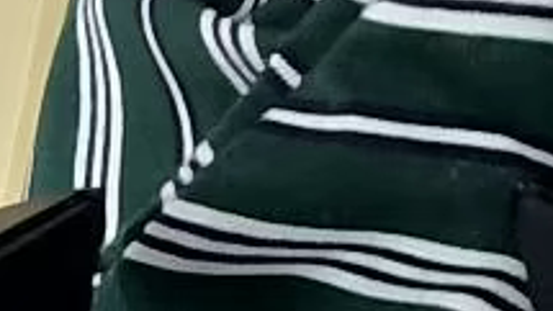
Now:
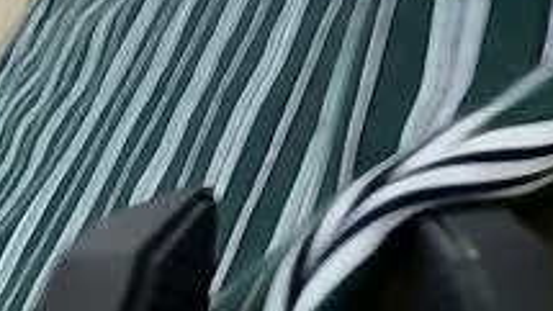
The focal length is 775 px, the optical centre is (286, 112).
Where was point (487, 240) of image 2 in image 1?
on the gripper
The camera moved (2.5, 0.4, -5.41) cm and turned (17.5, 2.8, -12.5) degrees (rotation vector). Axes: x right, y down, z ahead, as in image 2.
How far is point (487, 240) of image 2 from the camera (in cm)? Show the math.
Match in image 1: it moves with the camera, so can't triangulate
Estimated depth ≈ 7.8 cm
